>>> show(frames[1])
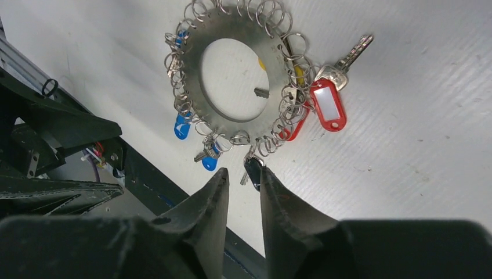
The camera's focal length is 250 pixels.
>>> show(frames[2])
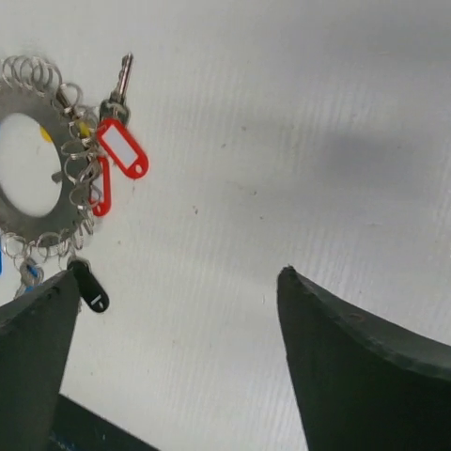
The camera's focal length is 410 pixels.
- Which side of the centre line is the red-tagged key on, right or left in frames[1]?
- Right.
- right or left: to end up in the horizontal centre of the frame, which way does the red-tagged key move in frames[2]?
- Right.
